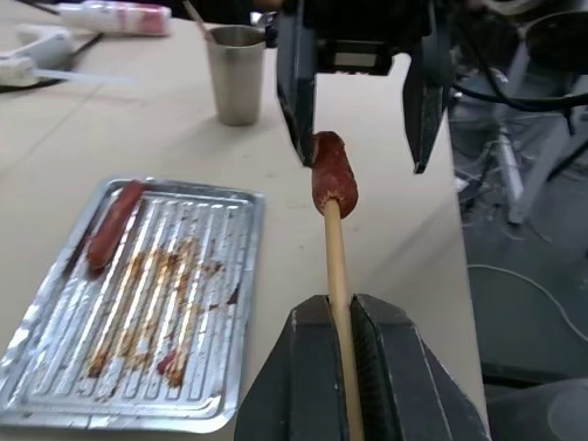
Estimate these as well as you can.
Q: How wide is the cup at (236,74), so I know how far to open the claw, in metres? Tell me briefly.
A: The cup at (236,74) is roughly 0.051 metres across.
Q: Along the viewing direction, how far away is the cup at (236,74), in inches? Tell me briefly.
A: The camera sees the cup at (236,74) at a depth of 17.8 inches.
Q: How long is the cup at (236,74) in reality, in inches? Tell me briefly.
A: The estimate for the length of the cup at (236,74) is 4.2 inches.
